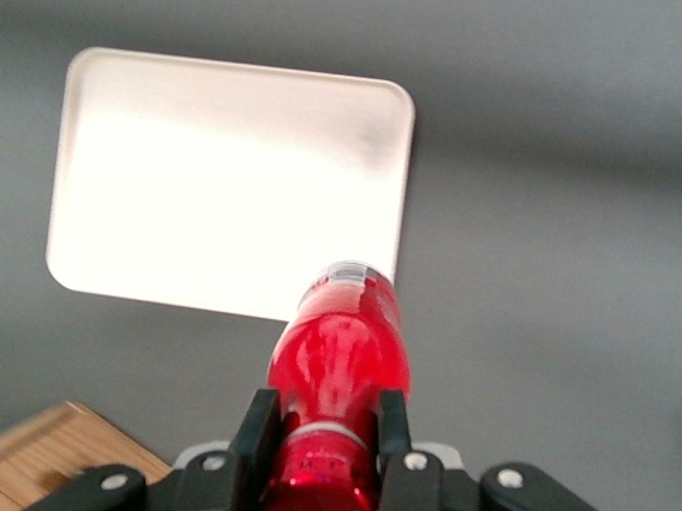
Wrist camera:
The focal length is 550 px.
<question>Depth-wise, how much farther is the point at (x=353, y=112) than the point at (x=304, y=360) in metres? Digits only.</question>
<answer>0.413</answer>
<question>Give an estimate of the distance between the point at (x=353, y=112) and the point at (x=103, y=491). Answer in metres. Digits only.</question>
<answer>0.515</answer>
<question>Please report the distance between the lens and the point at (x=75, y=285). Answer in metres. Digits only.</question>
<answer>0.614</answer>
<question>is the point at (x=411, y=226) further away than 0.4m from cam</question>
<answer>yes</answer>
